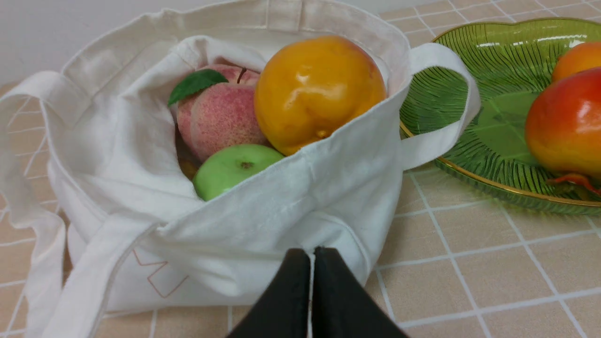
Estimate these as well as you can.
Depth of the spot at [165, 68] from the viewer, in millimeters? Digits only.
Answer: 297
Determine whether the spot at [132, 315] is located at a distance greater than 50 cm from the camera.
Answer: No.
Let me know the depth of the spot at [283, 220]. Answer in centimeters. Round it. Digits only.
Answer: 20
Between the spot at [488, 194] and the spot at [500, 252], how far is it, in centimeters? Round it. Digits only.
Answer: 4
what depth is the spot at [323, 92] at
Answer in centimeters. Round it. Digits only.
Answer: 23
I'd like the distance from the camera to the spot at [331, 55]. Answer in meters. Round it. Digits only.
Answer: 0.23
